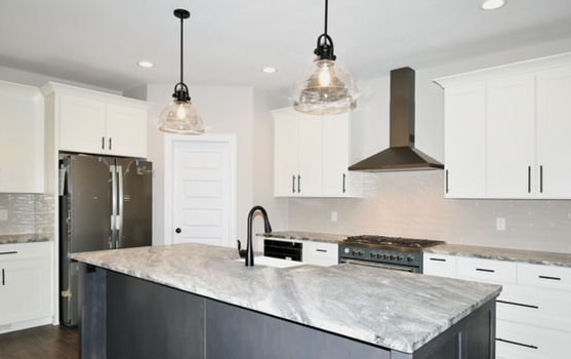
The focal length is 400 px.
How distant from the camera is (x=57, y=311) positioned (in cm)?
414

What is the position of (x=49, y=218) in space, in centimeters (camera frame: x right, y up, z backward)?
(-249, -42, -421)

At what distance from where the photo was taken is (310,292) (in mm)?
1766

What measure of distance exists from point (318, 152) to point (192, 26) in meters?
2.08

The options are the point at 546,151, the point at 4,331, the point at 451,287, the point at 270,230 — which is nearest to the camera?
the point at 451,287

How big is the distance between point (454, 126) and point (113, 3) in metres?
3.01

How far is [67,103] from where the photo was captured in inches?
166

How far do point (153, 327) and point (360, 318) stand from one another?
1.59 metres

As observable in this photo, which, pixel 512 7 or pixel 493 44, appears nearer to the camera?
pixel 512 7

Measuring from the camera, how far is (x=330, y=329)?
1.36m

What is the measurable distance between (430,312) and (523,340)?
212 cm

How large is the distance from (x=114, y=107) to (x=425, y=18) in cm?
341

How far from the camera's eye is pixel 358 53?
3.79 metres

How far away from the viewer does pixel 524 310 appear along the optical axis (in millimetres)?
3007

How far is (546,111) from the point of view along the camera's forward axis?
3.18 metres

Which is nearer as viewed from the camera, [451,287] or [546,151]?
[451,287]

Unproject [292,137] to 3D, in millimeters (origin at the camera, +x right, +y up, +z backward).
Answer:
(90, 514, -4949)

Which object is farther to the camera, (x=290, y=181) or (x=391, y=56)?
(x=290, y=181)

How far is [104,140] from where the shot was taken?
4485mm

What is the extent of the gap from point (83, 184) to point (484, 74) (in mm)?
3994

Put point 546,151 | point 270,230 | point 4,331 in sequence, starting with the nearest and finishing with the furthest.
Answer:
point 270,230 < point 546,151 < point 4,331

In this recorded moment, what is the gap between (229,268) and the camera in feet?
7.73

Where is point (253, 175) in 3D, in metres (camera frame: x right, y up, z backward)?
(-0.40, 0.04, -4.99)
